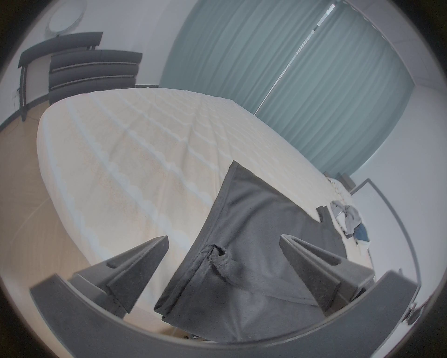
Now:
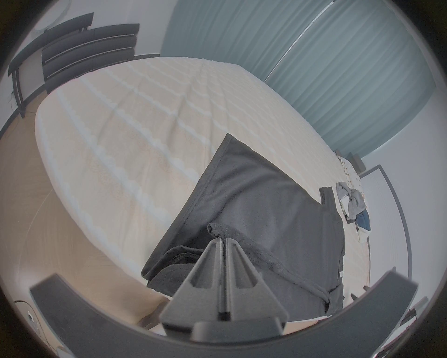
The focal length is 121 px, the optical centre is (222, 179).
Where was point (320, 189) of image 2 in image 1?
[317, 208]
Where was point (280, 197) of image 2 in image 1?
[285, 218]
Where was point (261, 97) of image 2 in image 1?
[254, 128]
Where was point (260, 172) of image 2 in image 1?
[264, 196]
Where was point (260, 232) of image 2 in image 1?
[273, 250]
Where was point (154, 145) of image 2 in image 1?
[168, 168]
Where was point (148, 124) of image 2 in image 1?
[161, 148]
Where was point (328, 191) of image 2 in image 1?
[324, 210]
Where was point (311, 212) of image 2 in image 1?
[313, 230]
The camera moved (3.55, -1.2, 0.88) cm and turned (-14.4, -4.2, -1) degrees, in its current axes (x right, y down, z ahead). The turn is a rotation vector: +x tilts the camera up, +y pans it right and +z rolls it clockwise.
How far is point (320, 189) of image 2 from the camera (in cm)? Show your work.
Match in image 1: (317, 208)
Lens distortion: too large to triangulate
Estimated depth ~ 38.5 cm
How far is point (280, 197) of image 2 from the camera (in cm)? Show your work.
Match in image 1: (285, 218)
Lens distortion: too large to triangulate
Estimated depth ~ 24.7 cm
